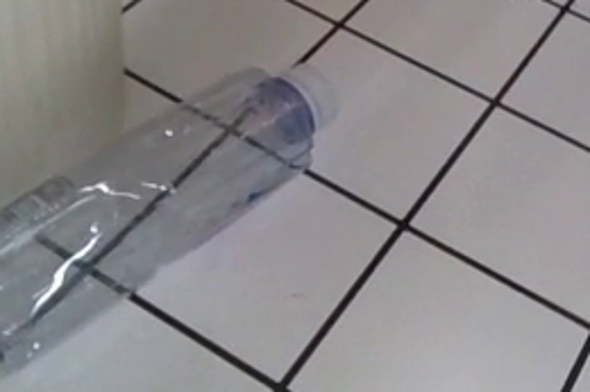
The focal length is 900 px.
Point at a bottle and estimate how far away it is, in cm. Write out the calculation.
Pixel: (94, 232)
Edge pixels: (109, 147), (179, 255)
Apparent span = √((179 − 109)² + (255 − 147)²) = 129 px
Physical span ≈ 5.5 cm
Distance = focal length × physical span ÷ apparent span = 900 × 5.5 ÷ 129 = 38.4 cm
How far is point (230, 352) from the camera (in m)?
0.37
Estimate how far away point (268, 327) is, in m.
0.38
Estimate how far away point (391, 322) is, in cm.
38.8
